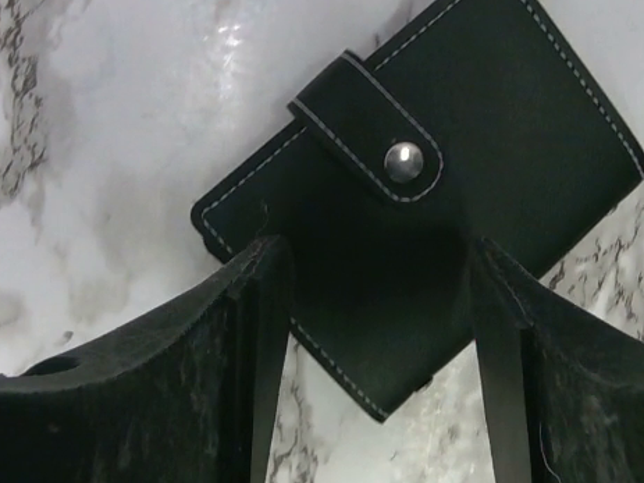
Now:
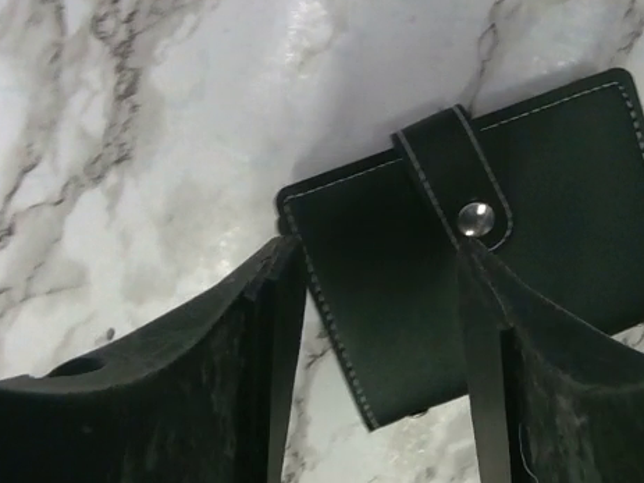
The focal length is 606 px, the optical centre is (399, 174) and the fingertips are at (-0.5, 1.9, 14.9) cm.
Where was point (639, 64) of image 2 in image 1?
out of view
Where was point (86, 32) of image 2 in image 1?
out of view
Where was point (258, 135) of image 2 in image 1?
[186, 102]
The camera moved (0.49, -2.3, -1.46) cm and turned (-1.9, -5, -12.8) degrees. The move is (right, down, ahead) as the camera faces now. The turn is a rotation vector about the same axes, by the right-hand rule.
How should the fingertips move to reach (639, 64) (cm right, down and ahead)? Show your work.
Same point in image 1: out of view, so can't triangulate
Estimated depth ≈ 17.9 cm
Right of the camera = (x - centre x) × depth / focal length = (639 - 399) × 17.9 / 606 = 7.1 cm
Down from the camera = (y - centre y) × depth / focal length = (64 - 174) × 17.9 / 606 = -3.2 cm
Offset = (right, down, depth) - fingertips = (7.1, -3.2, 17.9) - (-0.5, 1.9, 14.9) = (7.6, -5.1, 3.0) cm
Is that point where the fingertips would close? no
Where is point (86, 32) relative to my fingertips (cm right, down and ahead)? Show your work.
Same point in image 1: out of view, so can't triangulate
Estimated depth ≈ 16.9 cm
Right of the camera = (x - centre x) × depth / focal length = (86 - 399) × 16.9 / 606 = -8.7 cm
Down from the camera = (y - centre y) × depth / focal length = (32 - 174) × 16.9 / 606 = -4.0 cm
Offset = (right, down, depth) - fingertips = (-8.7, -4.0, 16.9) - (-0.5, 1.9, 14.9) = (-8.2, -5.9, 2.0) cm
Is that point where the fingertips would close? no
